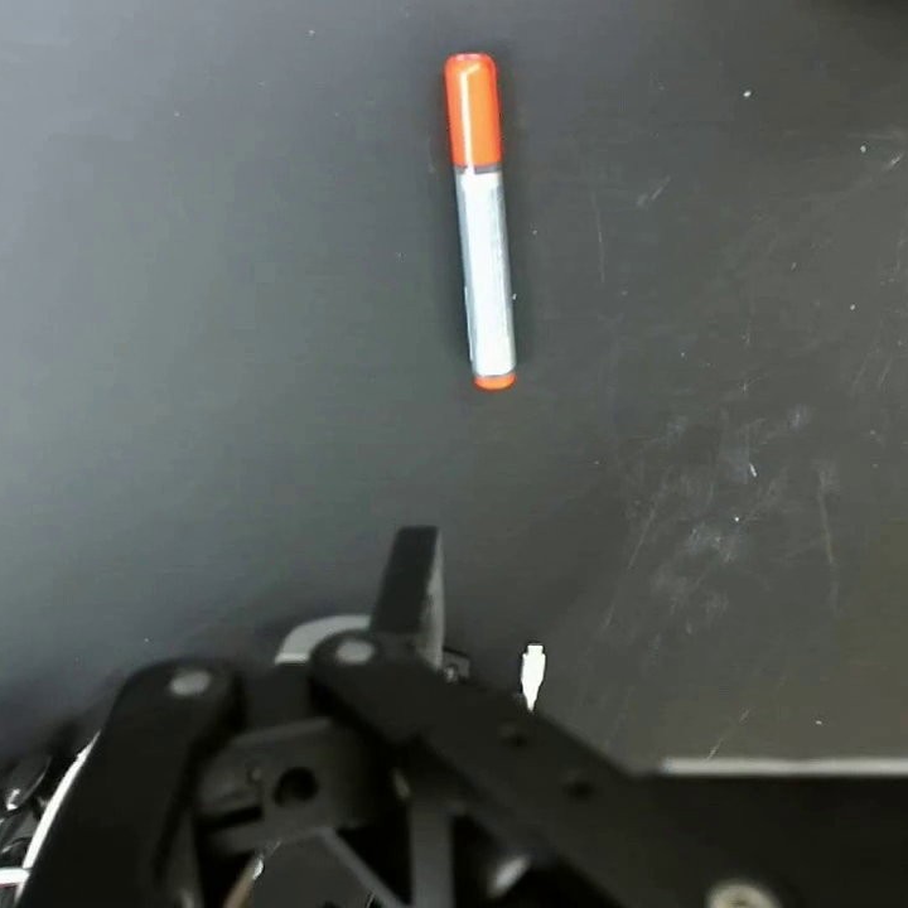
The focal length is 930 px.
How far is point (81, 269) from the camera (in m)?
0.346
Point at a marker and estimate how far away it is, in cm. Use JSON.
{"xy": [486, 270], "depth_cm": 36.2}
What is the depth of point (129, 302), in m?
0.355
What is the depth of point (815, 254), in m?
0.409
